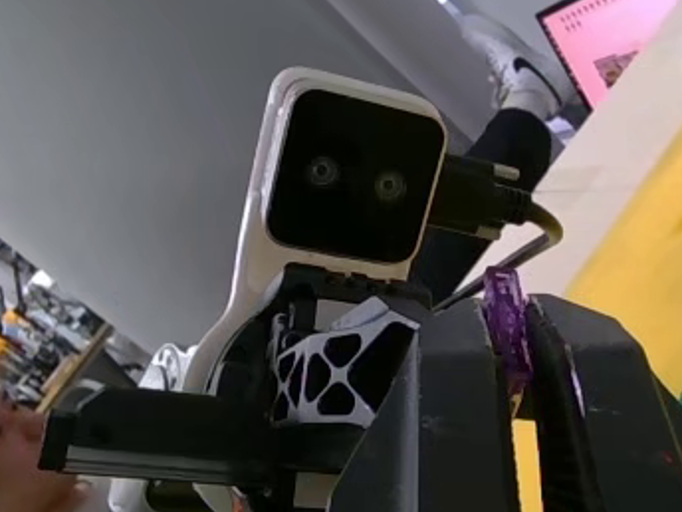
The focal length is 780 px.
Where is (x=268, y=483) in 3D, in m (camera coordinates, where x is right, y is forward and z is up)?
(-0.014, 0.153, -0.044)

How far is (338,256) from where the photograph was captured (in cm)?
20.0

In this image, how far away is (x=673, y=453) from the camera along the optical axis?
6.4 centimetres

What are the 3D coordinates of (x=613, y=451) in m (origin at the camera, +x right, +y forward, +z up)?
(0.023, 0.064, -0.017)

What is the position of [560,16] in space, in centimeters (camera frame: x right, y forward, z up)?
(31.9, 109.6, 34.8)

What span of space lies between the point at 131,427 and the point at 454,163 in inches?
4.28

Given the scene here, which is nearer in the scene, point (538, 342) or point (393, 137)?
point (538, 342)

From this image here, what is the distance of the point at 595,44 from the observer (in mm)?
1084

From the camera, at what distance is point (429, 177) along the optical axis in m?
0.200

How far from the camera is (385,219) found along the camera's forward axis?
200 millimetres

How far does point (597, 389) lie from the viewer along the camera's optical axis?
0.071 m

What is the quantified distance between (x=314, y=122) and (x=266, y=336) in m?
0.054

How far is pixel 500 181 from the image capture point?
23.3 centimetres

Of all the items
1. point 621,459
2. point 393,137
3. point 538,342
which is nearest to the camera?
point 621,459

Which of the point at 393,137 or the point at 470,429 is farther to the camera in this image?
the point at 393,137

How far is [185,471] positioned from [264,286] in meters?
0.060

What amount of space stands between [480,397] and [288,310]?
4.47 inches

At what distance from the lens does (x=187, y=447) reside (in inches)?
6.01

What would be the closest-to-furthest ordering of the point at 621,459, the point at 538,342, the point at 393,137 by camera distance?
1. the point at 621,459
2. the point at 538,342
3. the point at 393,137

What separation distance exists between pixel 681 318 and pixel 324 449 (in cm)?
27.5

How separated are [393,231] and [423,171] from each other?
0.017m

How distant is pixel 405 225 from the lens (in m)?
0.201
